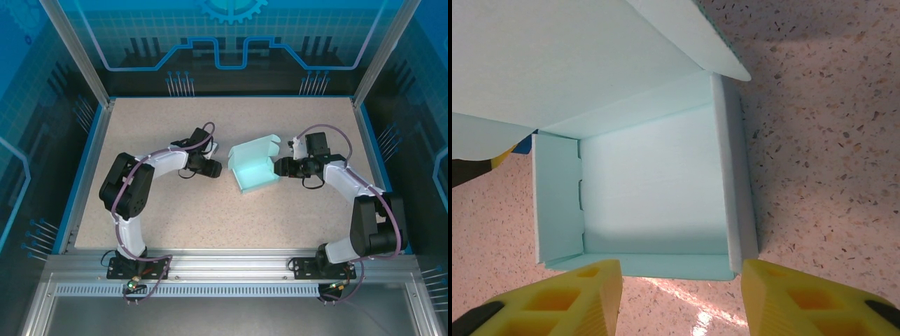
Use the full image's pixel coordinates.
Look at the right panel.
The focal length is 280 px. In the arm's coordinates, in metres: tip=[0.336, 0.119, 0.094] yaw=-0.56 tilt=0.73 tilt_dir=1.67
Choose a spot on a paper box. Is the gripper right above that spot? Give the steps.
Paper box: at (652, 189)
Spot straight below the gripper: (723, 251)
Gap right in the picture ≈ -0.069 m
Gap up in the picture ≈ 0.032 m
Picture right, in the arm's axes = (cos(yaw), sin(yaw)) = (cos(-0.56), sin(-0.56)) = (0.847, -0.531)
Picture up, in the arm's axes = (-sin(yaw), cos(yaw)) = (0.531, 0.847)
Move = gap right × picture right + gap up × picture up = -0.069 × (0.847, -0.531) + 0.032 × (0.531, 0.847) = (-0.041, 0.064) m
Goal = tip + move = (0.336, 0.119) + (-0.041, 0.064) = (0.295, 0.183) m
Length of the move = √((-0.041)² + 0.064²) = 0.076 m
Lined up (within 0.02 m)? 0.076 ≥ 0.02, so no
